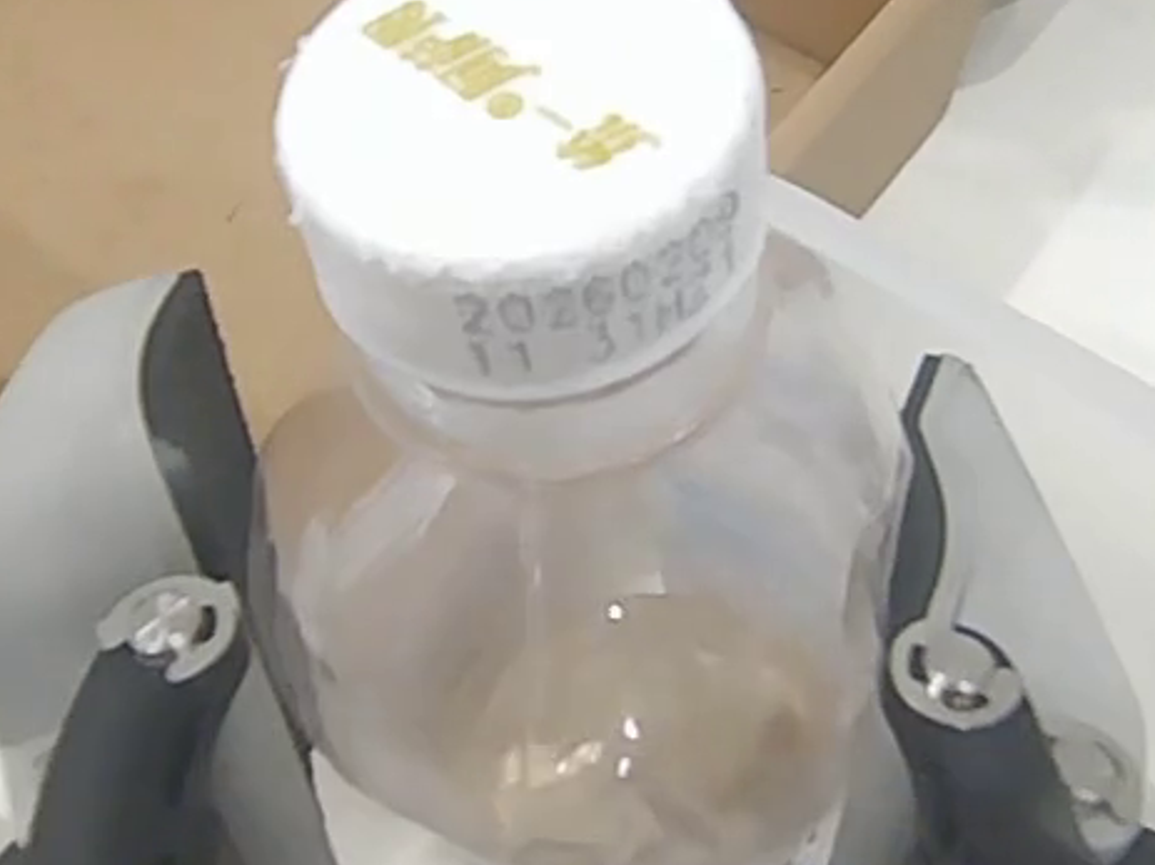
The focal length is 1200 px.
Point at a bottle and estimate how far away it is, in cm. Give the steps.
Location: (575, 552)
Opposite edges: (262, 520), (885, 548)
Size in the image = √((885 - 262)² + (548 - 520)²) = 624 px
Actual size ≈ 5.9 cm
Depth = focal length · actual size / size in the image = 1200 · 5.9 / 624 = 11.3 cm
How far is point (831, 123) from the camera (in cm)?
22.4
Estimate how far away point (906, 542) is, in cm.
11.4
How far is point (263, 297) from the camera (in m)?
0.282
